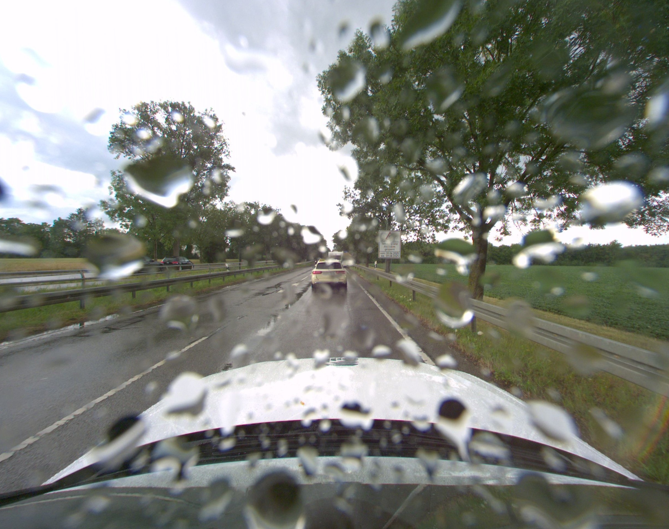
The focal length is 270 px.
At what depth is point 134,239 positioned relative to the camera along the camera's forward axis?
3006 centimetres

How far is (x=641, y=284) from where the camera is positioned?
96.1ft

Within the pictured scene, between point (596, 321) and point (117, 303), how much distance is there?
1918 cm

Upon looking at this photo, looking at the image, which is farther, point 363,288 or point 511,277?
point 511,277

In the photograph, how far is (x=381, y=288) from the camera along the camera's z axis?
12.6m

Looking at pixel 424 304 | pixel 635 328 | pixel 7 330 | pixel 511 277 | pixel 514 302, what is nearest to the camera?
pixel 7 330

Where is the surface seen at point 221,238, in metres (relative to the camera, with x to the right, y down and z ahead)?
(-22.69, -5.22, 52.76)

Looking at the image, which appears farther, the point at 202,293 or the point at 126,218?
the point at 126,218

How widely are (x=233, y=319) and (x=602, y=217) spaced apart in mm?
14656

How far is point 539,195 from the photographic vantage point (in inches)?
264

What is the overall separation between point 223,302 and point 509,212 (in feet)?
50.0

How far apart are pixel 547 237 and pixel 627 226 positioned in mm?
7163

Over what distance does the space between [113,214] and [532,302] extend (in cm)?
4033

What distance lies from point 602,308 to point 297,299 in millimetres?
15043

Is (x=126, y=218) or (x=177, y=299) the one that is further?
(x=126, y=218)

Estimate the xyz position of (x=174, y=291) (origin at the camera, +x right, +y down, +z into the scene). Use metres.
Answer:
(-7.01, 1.14, 11.56)

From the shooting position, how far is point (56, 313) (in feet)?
24.1

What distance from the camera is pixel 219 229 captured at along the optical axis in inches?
2072

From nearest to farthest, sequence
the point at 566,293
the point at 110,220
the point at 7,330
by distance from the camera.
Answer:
the point at 7,330, the point at 566,293, the point at 110,220

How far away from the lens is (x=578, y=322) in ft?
36.0

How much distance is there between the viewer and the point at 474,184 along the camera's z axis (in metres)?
7.17

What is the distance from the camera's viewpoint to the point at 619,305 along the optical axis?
589 inches

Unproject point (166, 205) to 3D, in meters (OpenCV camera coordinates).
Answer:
(-21.17, -7.31, 33.02)
